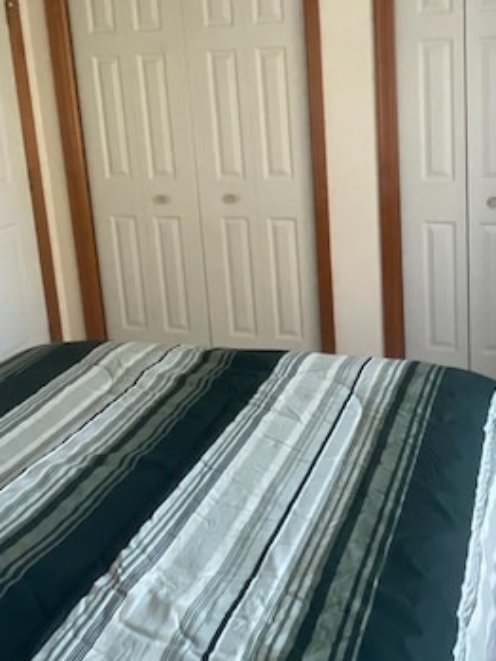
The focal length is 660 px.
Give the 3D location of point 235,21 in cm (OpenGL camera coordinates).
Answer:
(-6, 132, -265)

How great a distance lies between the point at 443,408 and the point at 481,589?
47 cm

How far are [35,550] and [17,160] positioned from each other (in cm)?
221

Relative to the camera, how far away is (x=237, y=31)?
2.66 m

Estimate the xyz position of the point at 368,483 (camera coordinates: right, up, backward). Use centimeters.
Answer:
(26, -29, -142)

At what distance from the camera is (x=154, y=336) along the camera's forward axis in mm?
3436

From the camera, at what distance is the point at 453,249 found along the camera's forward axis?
2.67m

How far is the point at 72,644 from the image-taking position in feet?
3.78

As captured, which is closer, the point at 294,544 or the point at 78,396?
the point at 294,544

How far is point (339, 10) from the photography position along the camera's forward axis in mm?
2419

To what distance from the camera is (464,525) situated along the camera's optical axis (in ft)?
4.26

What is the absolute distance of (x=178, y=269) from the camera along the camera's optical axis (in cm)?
325

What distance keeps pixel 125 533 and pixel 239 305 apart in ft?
6.19

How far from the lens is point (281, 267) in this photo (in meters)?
3.01

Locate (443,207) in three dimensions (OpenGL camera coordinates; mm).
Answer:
(818, 518, -2620)

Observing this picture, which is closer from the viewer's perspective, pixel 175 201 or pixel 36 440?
pixel 36 440

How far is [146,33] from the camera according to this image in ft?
9.34

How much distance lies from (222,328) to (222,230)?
1.57 ft

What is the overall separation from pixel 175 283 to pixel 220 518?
2016 millimetres

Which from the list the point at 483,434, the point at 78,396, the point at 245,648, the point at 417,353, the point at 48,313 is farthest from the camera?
the point at 48,313

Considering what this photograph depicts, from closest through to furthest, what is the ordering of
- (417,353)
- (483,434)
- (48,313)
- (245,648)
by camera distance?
(245,648) < (483,434) < (417,353) < (48,313)

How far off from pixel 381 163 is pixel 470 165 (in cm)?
37

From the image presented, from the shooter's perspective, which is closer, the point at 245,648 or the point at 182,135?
the point at 245,648
